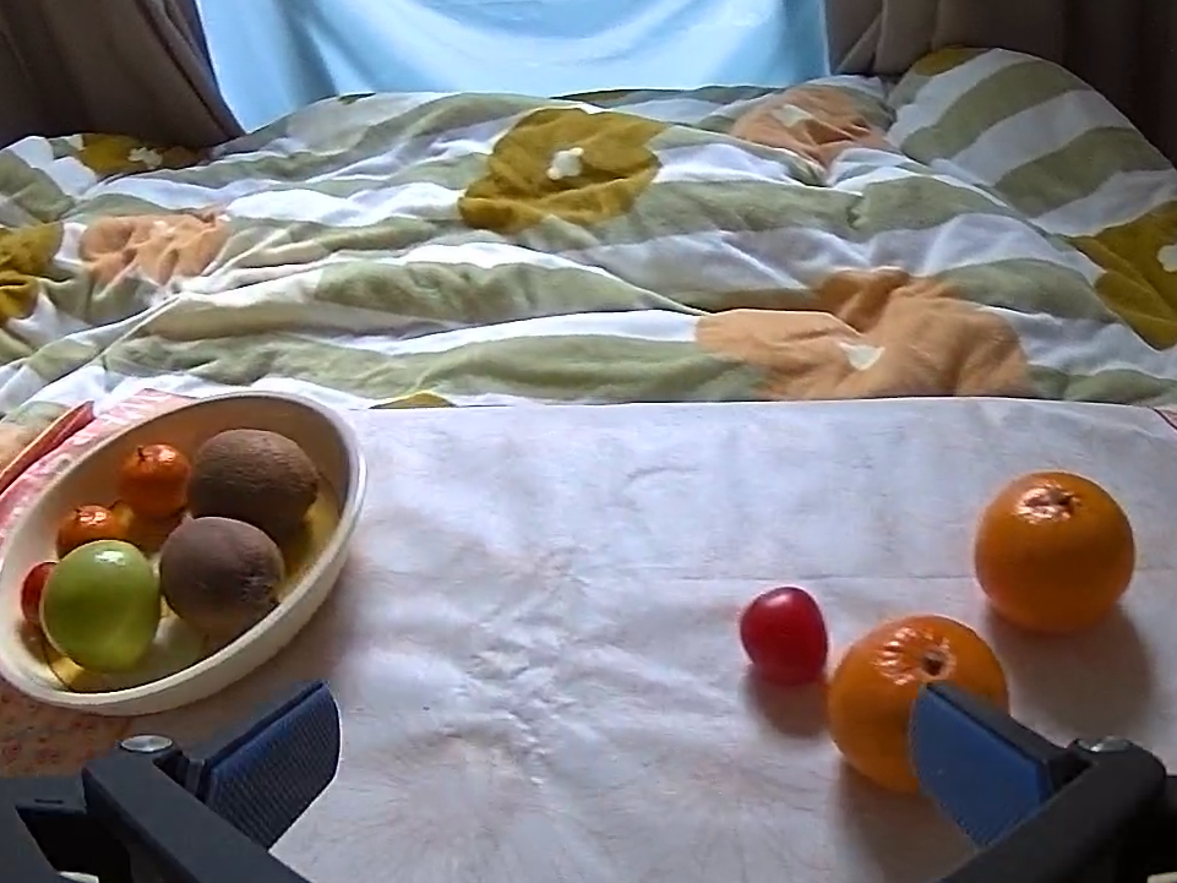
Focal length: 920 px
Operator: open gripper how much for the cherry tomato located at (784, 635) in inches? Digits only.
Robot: 1.2
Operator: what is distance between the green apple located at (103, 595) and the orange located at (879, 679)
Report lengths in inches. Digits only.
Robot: 11.5
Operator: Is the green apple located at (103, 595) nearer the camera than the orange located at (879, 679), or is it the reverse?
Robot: orange
